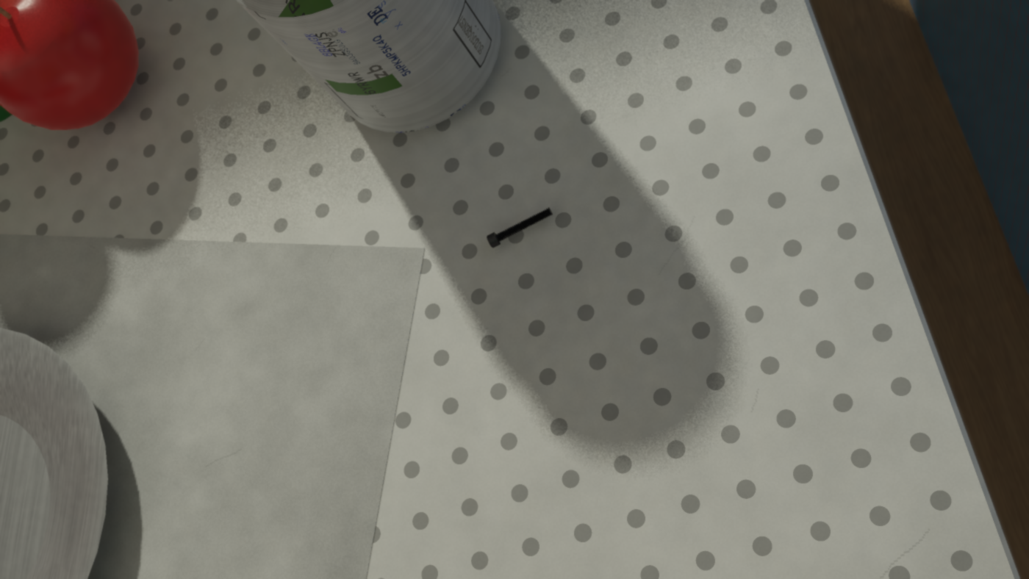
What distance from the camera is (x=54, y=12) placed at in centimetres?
55.6

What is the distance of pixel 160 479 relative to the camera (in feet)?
1.75

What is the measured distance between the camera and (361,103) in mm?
519

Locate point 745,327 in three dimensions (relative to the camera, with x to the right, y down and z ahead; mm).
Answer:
(93, 15, 469)

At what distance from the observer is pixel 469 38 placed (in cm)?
51.2

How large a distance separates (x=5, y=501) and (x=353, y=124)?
242 mm

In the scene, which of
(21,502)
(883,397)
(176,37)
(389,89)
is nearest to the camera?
(883,397)

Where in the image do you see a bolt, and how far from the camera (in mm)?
(517, 228), 511 mm

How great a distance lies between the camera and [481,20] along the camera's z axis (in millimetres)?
519

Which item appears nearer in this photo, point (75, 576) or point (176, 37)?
point (75, 576)

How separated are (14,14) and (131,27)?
0.06 meters

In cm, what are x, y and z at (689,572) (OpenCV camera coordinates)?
(6.7, 10.8, 44.6)

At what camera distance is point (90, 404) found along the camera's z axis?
0.54 meters

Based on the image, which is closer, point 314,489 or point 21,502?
point 314,489

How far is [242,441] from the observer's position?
1.726 feet

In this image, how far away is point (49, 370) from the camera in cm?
55.4

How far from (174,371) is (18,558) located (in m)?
0.11

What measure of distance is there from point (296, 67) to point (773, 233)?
10.02 inches
